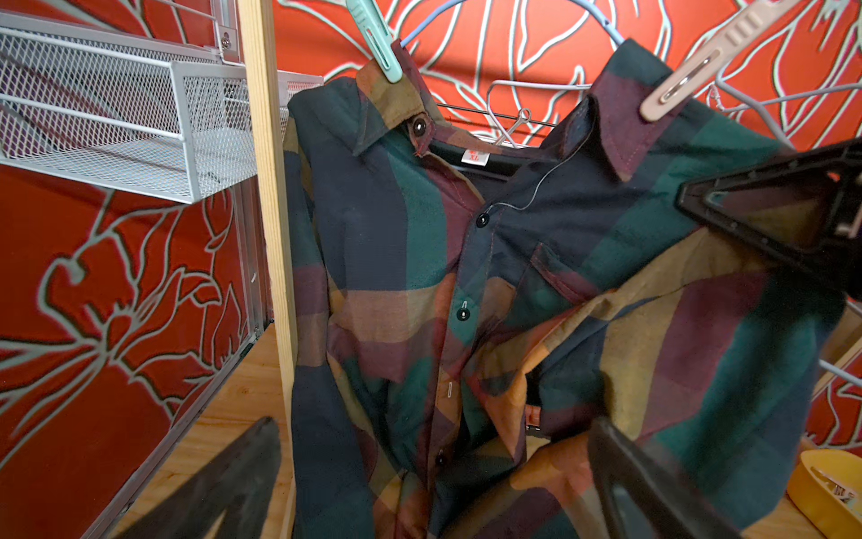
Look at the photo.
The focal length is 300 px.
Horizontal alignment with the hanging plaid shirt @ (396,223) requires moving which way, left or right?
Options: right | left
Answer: left
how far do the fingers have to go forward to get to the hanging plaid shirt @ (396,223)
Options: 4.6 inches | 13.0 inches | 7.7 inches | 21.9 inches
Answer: 7.7 inches
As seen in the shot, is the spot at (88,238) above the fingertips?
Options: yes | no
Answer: yes
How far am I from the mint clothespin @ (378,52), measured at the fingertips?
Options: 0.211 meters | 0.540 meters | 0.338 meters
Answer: 0.211 meters
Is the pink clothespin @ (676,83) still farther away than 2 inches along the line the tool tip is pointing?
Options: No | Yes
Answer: Yes
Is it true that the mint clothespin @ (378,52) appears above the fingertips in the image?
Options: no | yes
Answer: yes
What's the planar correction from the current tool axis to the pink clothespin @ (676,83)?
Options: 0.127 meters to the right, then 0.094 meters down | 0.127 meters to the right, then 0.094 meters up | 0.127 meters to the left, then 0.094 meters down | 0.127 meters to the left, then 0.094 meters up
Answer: 0.127 meters to the right, then 0.094 meters up
